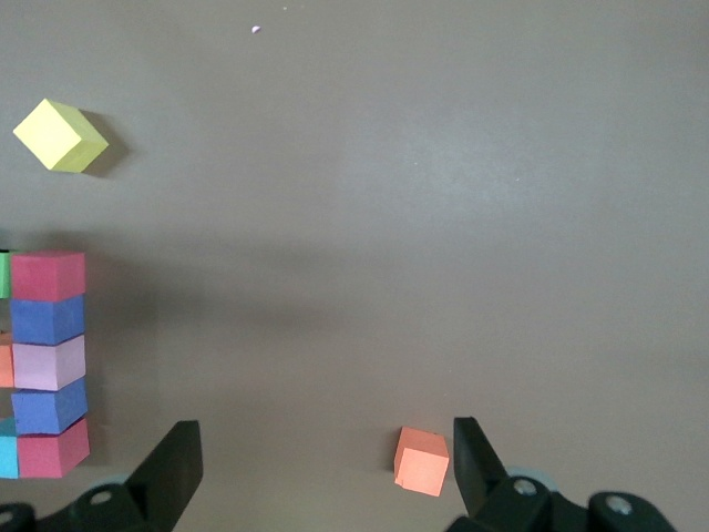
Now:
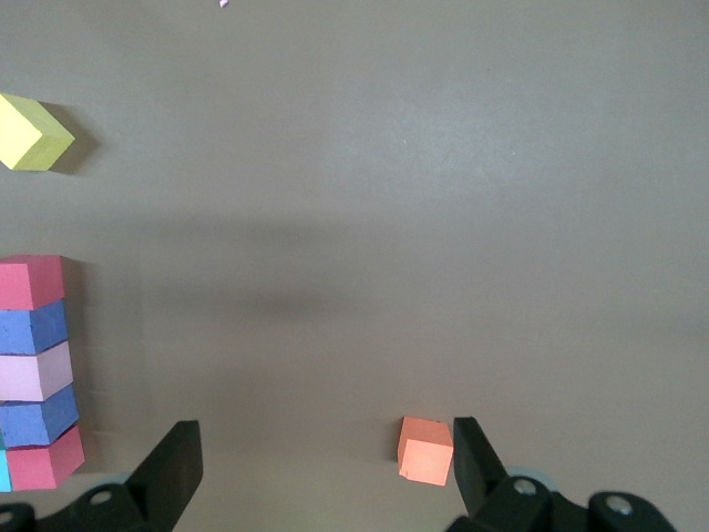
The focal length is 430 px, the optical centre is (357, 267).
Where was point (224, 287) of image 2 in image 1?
[237, 291]
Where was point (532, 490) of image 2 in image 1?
on the gripper
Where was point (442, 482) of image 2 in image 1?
[436, 493]
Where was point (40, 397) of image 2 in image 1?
[54, 386]
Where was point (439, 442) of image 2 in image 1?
[435, 453]
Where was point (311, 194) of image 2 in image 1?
[325, 208]
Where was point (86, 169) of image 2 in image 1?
[117, 173]
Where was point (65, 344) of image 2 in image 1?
[82, 337]
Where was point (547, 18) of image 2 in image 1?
[553, 57]
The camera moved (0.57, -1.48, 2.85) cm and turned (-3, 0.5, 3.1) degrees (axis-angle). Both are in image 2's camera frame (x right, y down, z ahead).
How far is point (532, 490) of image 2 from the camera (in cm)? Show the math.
Match in image 1: it moves with the camera, so can't triangulate
Estimated depth ≈ 10.2 cm
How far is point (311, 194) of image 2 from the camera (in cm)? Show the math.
Match in image 1: (325, 208)
Lens distortion: small
Without the rotation = (325, 208) rotated by (3, -0.5, -3.1) degrees = (317, 187)
Shift in y = 187 − 194 = -7 px, too small to triangulate
Estimated depth ≈ 54.8 cm
